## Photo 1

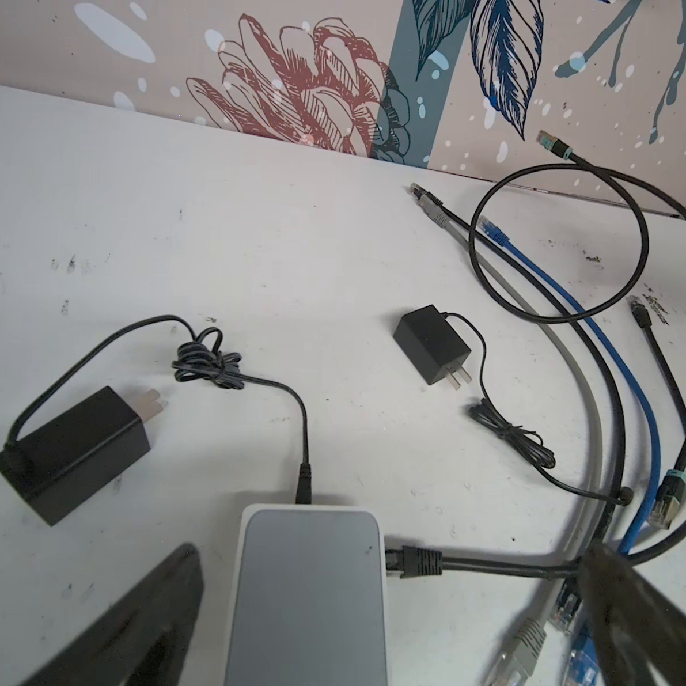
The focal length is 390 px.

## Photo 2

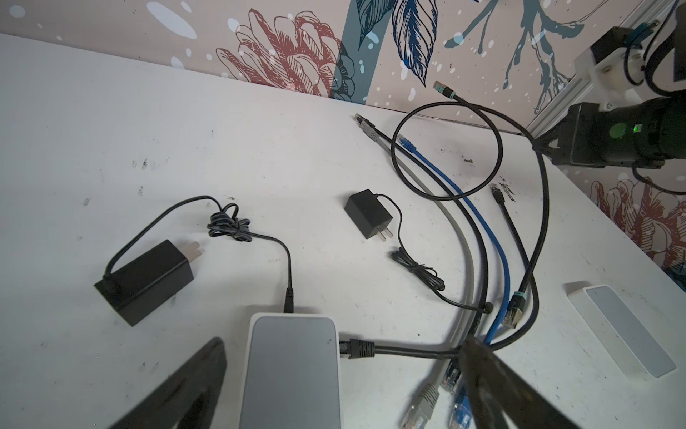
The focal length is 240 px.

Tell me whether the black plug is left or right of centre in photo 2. Left.
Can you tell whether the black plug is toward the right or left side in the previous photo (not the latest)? Left.
